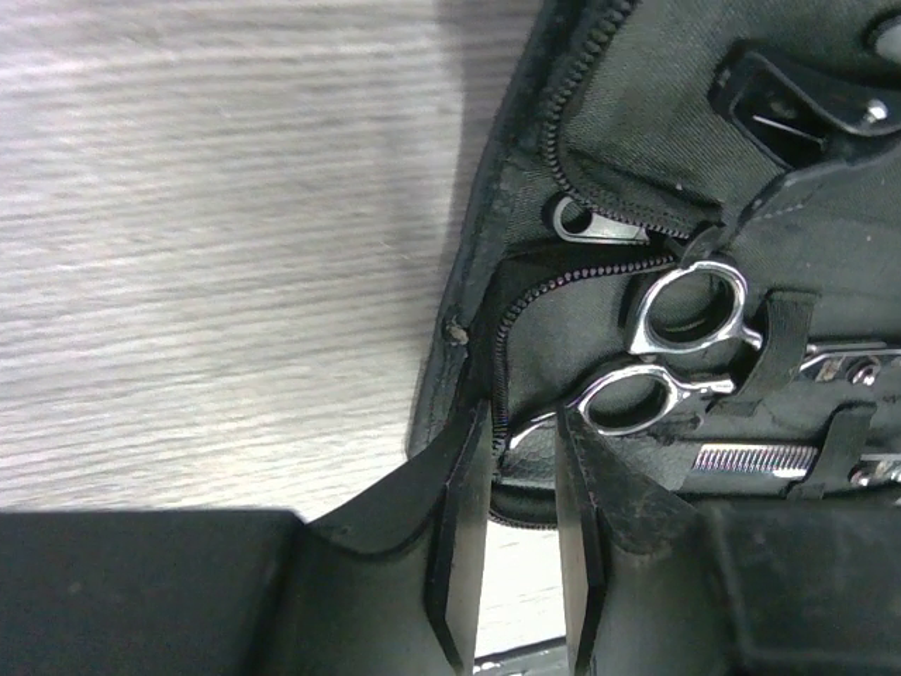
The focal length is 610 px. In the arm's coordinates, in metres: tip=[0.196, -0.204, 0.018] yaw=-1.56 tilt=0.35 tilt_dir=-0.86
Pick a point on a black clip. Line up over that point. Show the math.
Black clip: at (831, 126)
Spot straight below the gripper: (517, 413)
Offset right in the picture: about 0.061 m
Offset up in the picture: about 0.067 m
Picture right, in the arm's axes = (cos(yaw), sin(yaw)) = (cos(-1.56), sin(-1.56)) = (0.011, -1.000)
Picture up, in the arm's axes = (-sin(yaw), cos(yaw)) = (1.000, 0.011)
Move = offset right * picture right + offset up * picture up = 0.061 * (0.011, -1.000) + 0.067 * (1.000, 0.011) = (0.068, -0.060) m
Target = tip + move = (0.196, -0.204) + (0.068, -0.060) = (0.264, -0.264) m
Distance to move = sqrt(0.068^2 + (-0.060)^2) = 0.091 m
Lined up before the move (within 0.02 m)? 0.091 >= 0.02, so no
